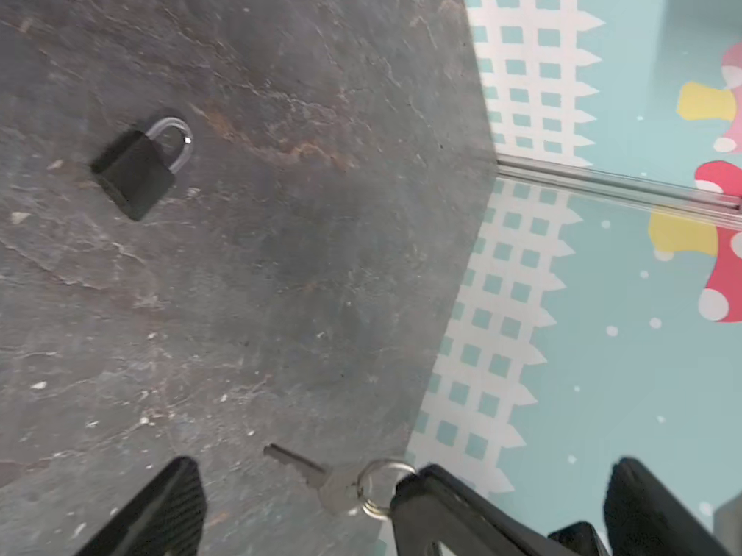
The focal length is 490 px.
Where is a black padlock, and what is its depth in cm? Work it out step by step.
Position in the image: (135, 174)
Edges: (109, 197), (185, 121)
Span in the image = sqrt((185 - 109)^2 + (197 - 121)^2) = 107 px
Actual span: about 5.2 cm
Distance from the camera = focal length * actual span / span in the image = 490 * 5.2 / 107 = 23.8 cm
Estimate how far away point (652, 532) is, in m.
0.071
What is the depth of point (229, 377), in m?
0.345
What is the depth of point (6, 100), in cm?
19.3
